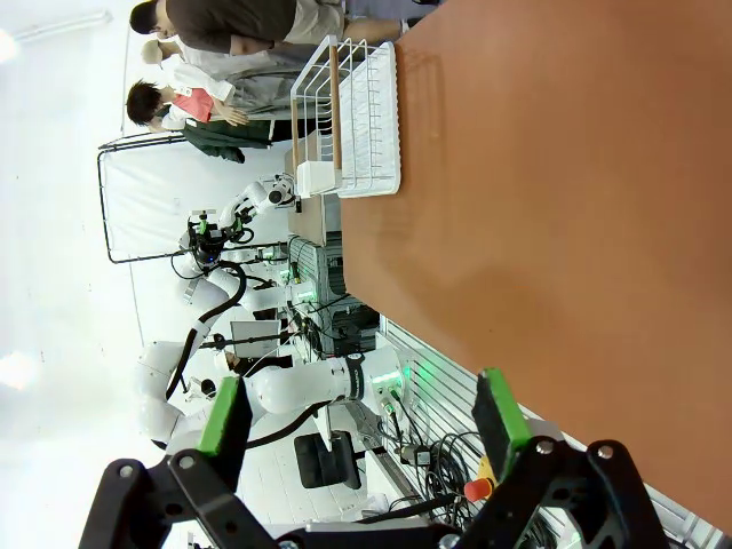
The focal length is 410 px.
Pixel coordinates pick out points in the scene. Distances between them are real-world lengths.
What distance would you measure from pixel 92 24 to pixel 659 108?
4862 mm

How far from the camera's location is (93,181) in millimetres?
3211

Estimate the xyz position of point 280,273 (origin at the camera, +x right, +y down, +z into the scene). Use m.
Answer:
(-0.636, -0.065, 3.040)

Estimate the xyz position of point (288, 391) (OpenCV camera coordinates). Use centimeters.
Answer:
(-19.4, 27.2, 100.2)

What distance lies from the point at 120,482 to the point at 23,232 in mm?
4365

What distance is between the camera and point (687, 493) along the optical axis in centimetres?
25.3

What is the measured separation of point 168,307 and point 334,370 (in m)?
2.909

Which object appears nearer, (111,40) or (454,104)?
(454,104)

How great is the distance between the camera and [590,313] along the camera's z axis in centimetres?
38.9

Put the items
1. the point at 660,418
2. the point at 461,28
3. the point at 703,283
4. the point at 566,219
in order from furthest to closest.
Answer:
1. the point at 461,28
2. the point at 566,219
3. the point at 660,418
4. the point at 703,283

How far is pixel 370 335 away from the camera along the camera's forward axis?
2.470 metres

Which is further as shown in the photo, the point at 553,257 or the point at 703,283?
the point at 553,257

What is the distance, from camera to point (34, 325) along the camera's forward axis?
306.2 centimetres

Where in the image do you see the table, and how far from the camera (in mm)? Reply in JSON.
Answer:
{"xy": [550, 196], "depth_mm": 435}

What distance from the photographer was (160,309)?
341.4 centimetres

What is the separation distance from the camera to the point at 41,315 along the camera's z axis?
3.086 metres

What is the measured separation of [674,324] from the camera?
0.288 metres

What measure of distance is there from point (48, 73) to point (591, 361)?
4.853 m
